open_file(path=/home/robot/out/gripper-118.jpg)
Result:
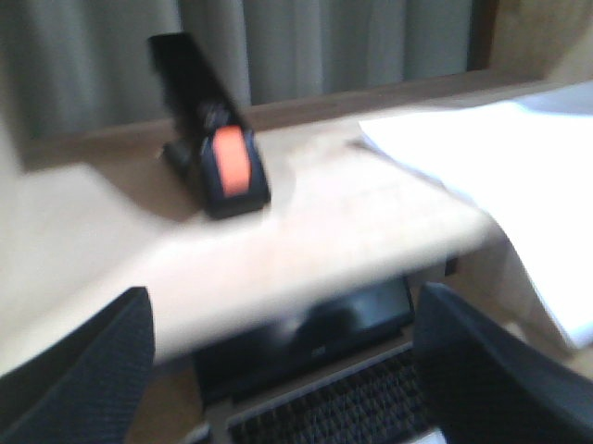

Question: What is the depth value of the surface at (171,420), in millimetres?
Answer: around 523 mm

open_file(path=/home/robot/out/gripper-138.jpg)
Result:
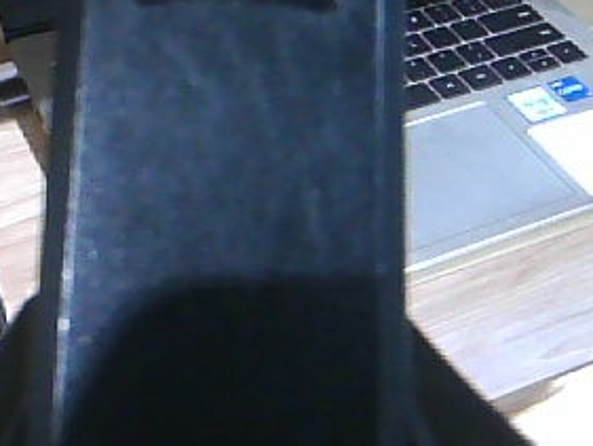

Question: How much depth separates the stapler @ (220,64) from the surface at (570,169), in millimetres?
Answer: around 428 mm

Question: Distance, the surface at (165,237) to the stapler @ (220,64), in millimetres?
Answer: around 16 mm

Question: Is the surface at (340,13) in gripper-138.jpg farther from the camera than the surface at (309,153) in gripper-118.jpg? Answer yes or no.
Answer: no

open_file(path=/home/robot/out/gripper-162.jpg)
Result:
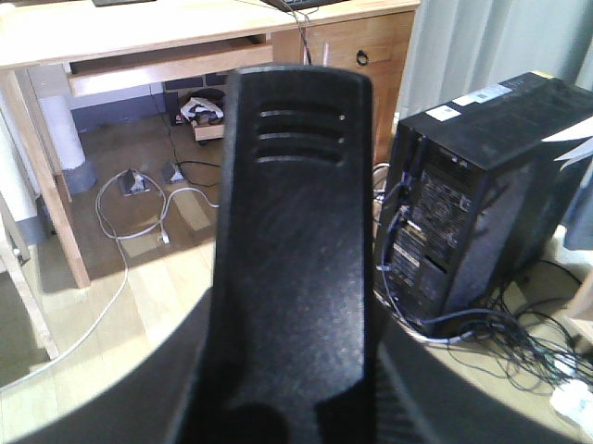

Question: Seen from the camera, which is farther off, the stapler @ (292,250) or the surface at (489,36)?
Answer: the surface at (489,36)

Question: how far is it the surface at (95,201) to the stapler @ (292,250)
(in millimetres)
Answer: around 1813 mm

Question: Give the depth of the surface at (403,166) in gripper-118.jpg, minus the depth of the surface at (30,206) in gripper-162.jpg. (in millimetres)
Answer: -1158 mm

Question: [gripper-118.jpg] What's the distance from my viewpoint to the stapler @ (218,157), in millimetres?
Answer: around 269 mm

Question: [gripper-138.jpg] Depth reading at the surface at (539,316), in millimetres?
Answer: around 561 mm

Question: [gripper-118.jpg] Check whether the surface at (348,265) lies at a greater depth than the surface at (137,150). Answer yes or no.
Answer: no

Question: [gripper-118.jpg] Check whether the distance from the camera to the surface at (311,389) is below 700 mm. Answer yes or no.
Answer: yes

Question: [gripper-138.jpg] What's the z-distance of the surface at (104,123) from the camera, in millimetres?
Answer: around 87 mm

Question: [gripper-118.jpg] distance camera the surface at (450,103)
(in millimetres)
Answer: around 480 mm

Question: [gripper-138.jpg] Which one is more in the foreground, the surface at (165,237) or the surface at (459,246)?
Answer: the surface at (165,237)

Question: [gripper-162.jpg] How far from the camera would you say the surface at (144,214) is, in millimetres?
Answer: around 1694 mm

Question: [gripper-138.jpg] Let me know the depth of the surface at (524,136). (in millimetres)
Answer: around 530 mm

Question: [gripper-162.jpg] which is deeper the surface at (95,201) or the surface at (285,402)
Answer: the surface at (95,201)

